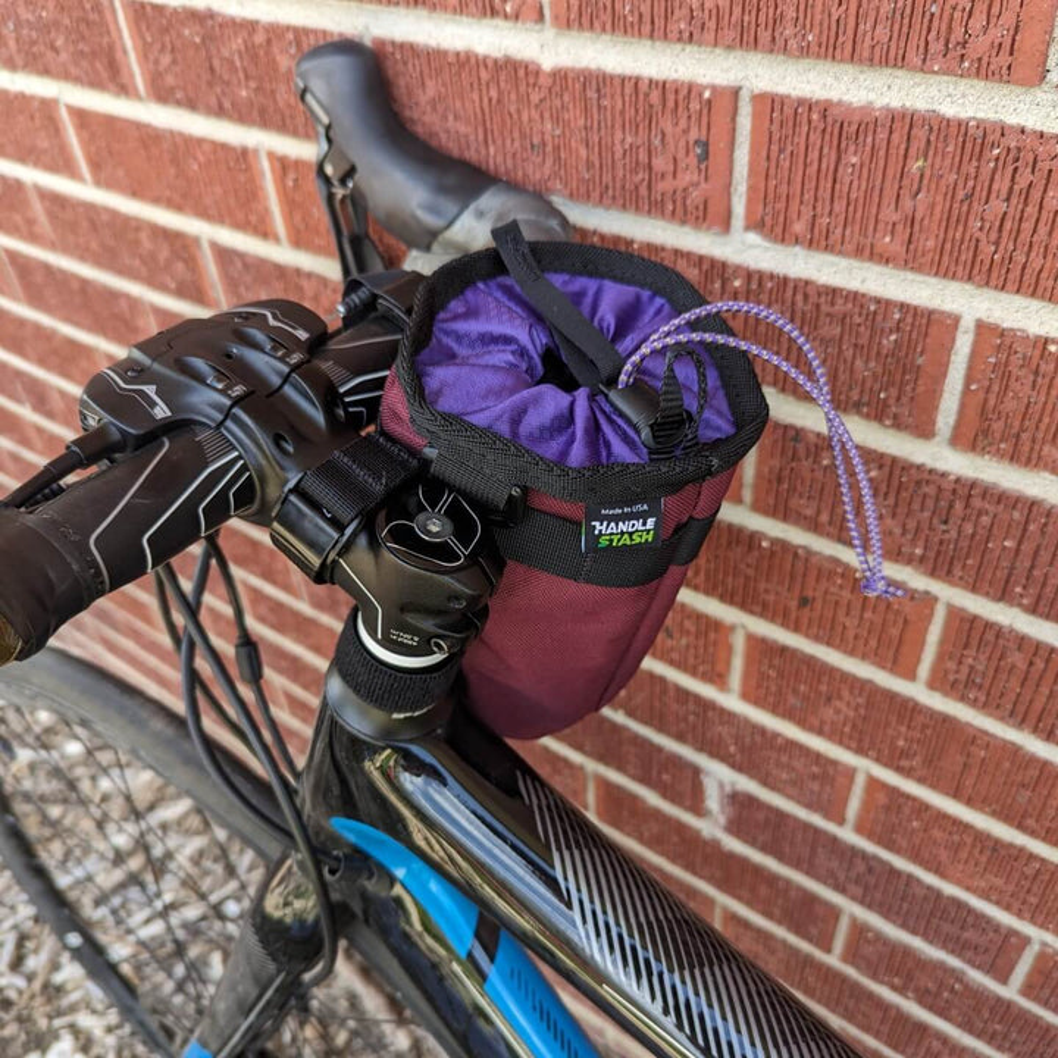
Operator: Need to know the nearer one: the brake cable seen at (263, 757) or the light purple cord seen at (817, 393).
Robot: the light purple cord
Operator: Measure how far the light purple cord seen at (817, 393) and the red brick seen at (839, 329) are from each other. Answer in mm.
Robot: 83 millimetres
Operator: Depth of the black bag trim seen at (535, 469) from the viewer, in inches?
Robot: 19.1 inches
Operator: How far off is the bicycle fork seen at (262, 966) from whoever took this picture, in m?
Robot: 0.713 metres
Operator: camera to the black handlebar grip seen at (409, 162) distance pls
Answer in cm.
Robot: 64.0 centimetres
